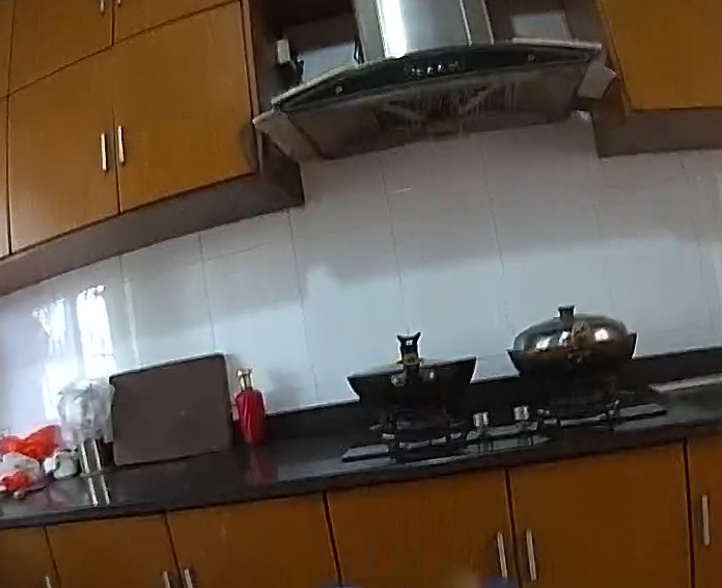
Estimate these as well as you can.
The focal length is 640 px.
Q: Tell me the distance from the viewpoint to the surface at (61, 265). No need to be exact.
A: Approximately 196 centimetres.
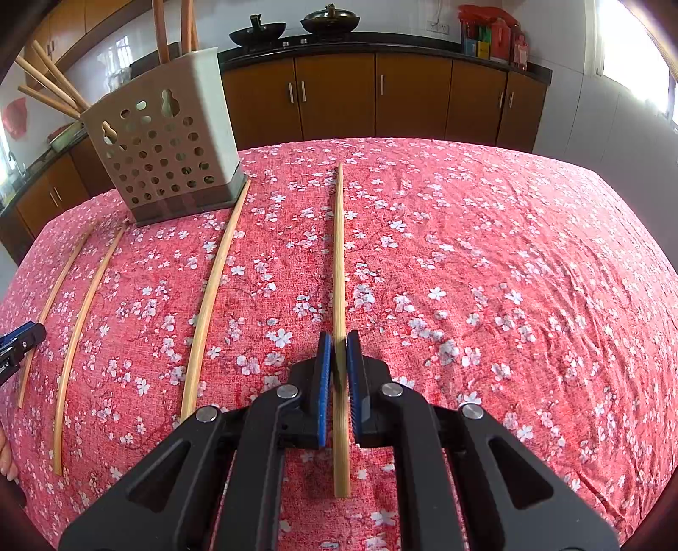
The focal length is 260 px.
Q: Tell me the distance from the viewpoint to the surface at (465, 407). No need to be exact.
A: Approximately 7 centimetres.
